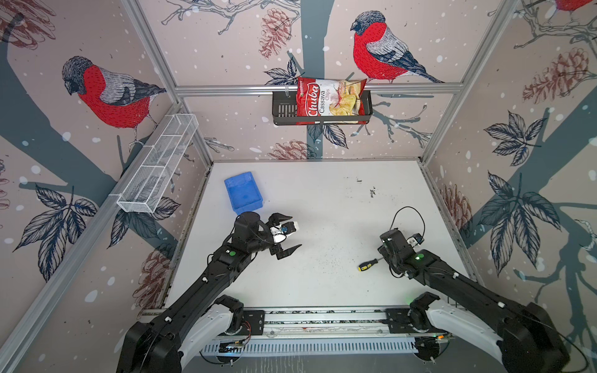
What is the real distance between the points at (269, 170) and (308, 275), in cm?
59.4
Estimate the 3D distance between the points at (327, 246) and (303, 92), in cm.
62.6
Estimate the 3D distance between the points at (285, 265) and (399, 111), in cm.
85.7
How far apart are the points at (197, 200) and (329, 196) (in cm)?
66.0
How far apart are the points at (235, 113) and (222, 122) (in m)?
0.083
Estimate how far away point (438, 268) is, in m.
0.567
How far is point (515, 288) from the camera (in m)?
0.743
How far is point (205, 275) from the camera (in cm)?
52.2
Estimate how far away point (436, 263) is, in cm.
58.3
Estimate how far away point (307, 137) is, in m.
1.174
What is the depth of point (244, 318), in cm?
76.0
